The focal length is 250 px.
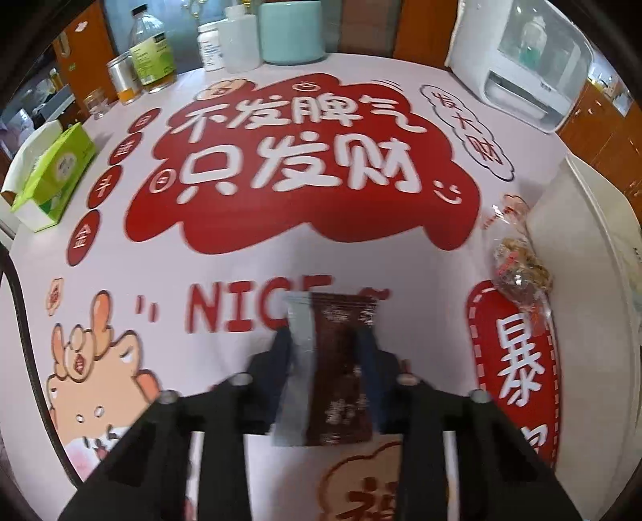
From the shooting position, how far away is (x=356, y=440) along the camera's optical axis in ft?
0.350

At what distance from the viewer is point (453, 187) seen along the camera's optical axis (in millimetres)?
187

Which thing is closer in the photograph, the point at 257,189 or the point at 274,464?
the point at 274,464

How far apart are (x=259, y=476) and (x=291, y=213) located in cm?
17.1

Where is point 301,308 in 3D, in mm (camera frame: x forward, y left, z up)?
(124, 9, -19)

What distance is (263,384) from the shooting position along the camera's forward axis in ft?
0.257

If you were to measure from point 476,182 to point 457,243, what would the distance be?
0.284 feet

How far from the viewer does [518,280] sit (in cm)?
12.9

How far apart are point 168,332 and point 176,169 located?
0.493 ft

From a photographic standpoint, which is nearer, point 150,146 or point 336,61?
point 150,146

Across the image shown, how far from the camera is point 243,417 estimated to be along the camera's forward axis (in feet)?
0.218

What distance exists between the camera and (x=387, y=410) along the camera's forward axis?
6.8 cm

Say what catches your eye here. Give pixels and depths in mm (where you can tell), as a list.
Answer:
- counter [120, 256]: 151 mm
- tissue box [55, 176]
- dark brown foil snack packet [339, 368]: 115 mm
- canister [290, 31]

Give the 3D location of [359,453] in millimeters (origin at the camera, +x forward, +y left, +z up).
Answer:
(108, -22, -100)

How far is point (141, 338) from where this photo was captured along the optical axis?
128 millimetres

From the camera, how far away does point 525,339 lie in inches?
5.22

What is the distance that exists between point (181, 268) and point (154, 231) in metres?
0.047

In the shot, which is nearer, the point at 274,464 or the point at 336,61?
the point at 274,464
